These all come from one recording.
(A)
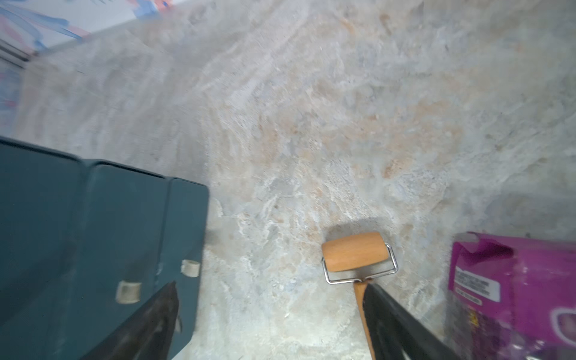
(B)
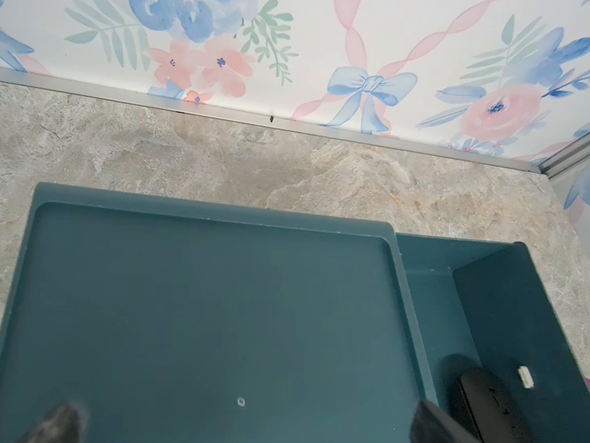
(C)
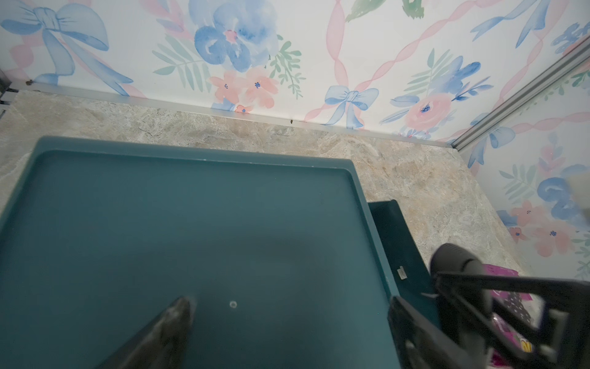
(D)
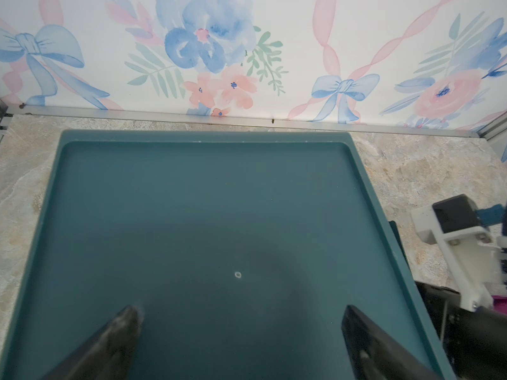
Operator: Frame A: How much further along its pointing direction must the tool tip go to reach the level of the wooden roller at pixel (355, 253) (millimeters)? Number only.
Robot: 88
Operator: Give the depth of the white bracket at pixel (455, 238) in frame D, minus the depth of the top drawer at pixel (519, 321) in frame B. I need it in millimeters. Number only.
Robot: -77
